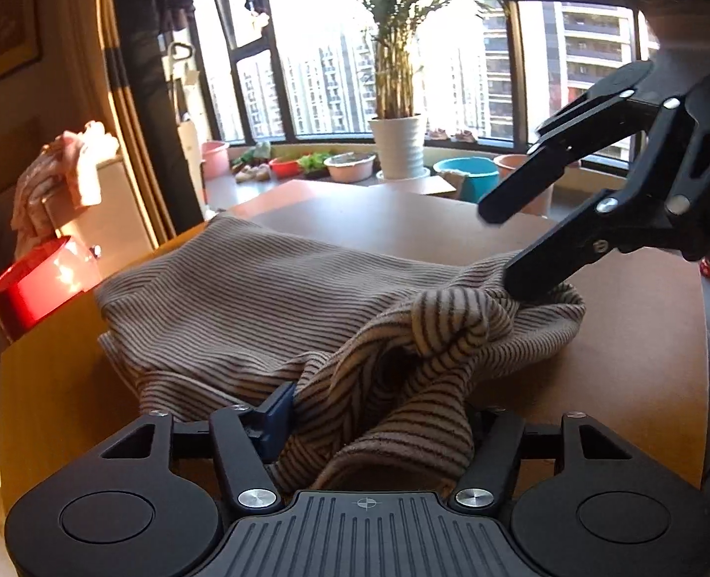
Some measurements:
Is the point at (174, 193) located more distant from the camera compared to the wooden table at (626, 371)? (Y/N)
Y.
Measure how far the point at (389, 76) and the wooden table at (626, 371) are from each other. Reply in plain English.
Roughly 205.2cm in a straight line.
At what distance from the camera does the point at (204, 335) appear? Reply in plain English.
Approximately 21.4cm.
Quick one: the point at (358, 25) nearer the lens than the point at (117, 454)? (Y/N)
N.
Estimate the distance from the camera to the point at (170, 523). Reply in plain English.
Roughly 4.8cm.
